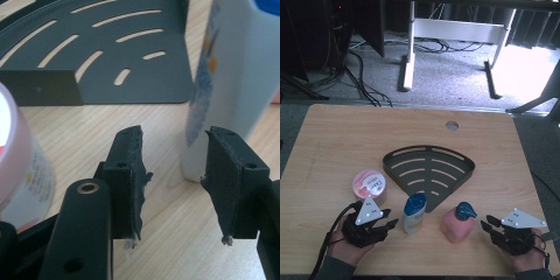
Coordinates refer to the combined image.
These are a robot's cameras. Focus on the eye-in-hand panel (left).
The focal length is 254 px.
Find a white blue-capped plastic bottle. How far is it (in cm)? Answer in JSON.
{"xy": [231, 76], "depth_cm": 9.9}
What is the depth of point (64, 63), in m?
0.250
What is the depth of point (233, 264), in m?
0.155
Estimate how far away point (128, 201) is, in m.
0.079
